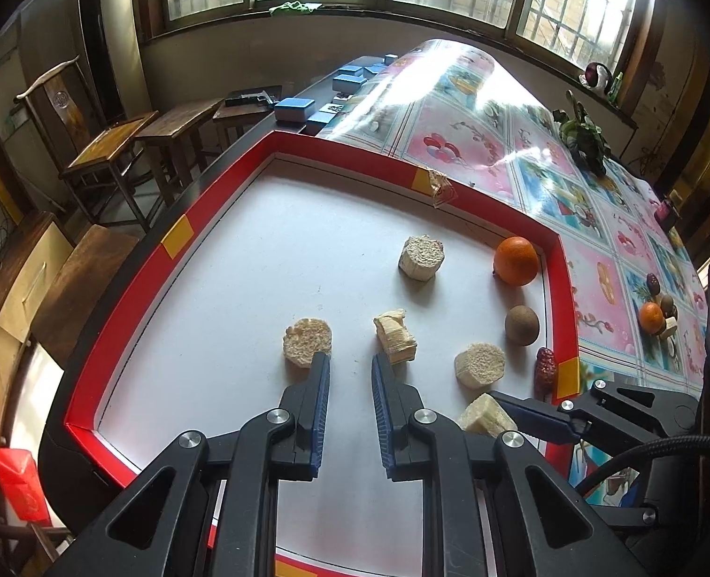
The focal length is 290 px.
What's the depth to the surface at (195,393)? Roughly is fine. Tell me briefly. -> Maybe 0.13m.
Please tell me the depth of the surface at (259,84) as seen from the camera. Roughly is fine. Tell me briefly. -> 1.14m from the camera.
Depth reading at the surface at (530,191)? Roughly is fine. Tell me briefly. -> 0.28m from the camera.
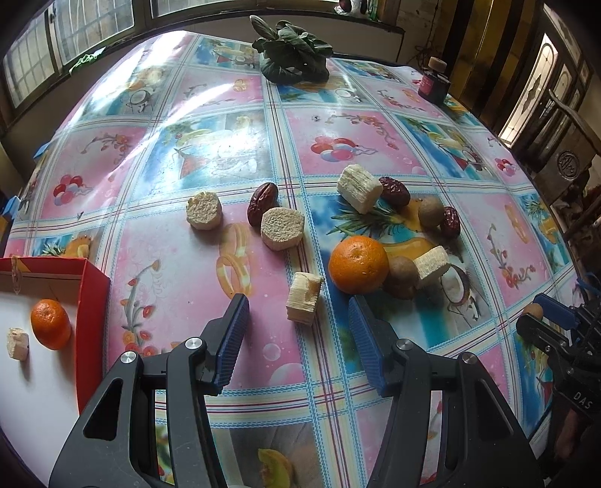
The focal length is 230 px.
What's the depth to the surface at (438,86)? Roughly is fine. Tell me briefly. -> Maybe 0.29m.
Please tell me the depth of the surface at (286,106) as seen from the camera. Roughly is fine. Tell me briefly. -> 0.24m from the camera.
Depth reading at the surface at (376,378)? Roughly is fine. Tell me briefly. -> 0.07m from the camera.
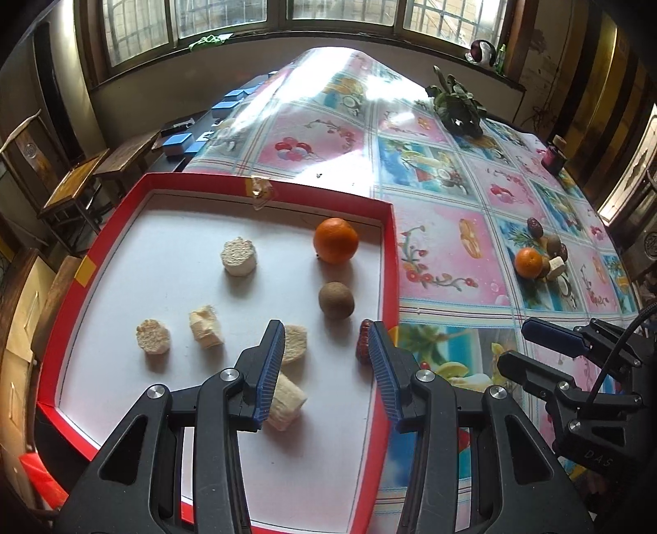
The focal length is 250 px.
What's the depth to the surface at (163,364)? Roughly is fine. Tell me briefly. -> Maybe 0.14m.
Please tell me the depth of the surface at (517,225) as seen from the camera. Roughly is fine. Tell me briefly. -> 0.26m from the camera.
Depth reading at the surface at (364,92)? Roughly is fine. Tell me briefly. -> 0.37m from the camera.
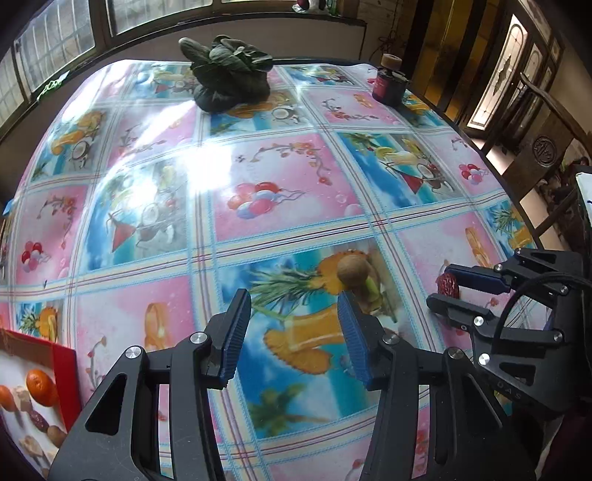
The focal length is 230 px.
What's the depth to the surface at (383,319)? Roughly is fine. Tell me briefly. -> Maybe 0.15m.
Please tell me the depth of the surface at (120,278) as seen from the camera. Roughly is fine. Tell me briefly. -> 0.15m from the camera.
Depth reading at the surface at (175,366)? Roughly is fine. Tell me briefly. -> 0.06m from the camera.
